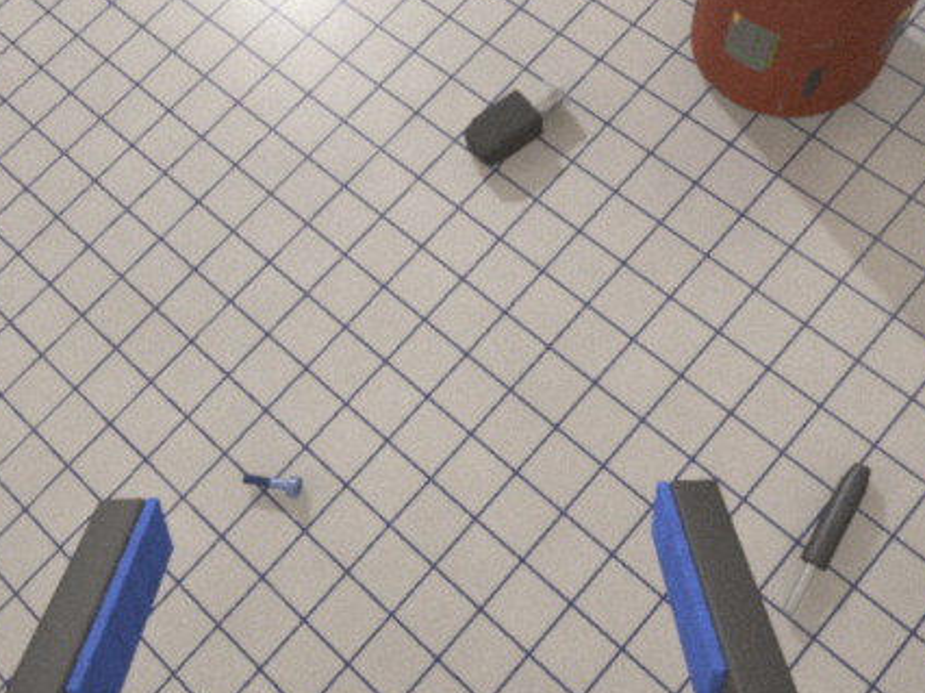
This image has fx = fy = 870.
The bolt is located 18.1 centimetres from the end effector's fingertips.
The fingertips would draw even with the plug at [830, 531] after a forward move of 10.0 centimetres.
Compared with the fingertips, the plug at [515, 120] sits off to the side by 3.0 centimetres right.
The fingertips would draw even with the plug at [515, 120] after a forward move of 22.8 centimetres.
